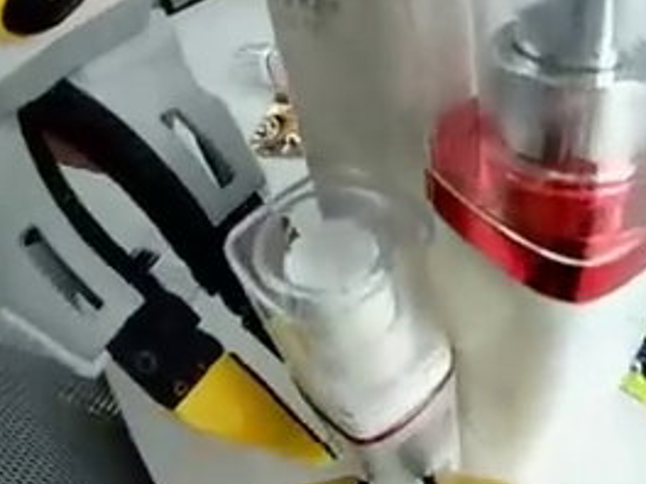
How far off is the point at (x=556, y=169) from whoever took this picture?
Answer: approx. 6.0 centimeters
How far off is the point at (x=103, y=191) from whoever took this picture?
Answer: approx. 13.1 centimeters
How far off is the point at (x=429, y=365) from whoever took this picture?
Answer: approx. 9.3 centimeters
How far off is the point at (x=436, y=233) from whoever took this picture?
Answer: approx. 7.9 centimeters
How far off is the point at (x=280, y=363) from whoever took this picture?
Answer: approx. 20.6 centimeters
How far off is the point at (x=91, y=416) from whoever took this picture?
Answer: approx. 21.5 centimeters
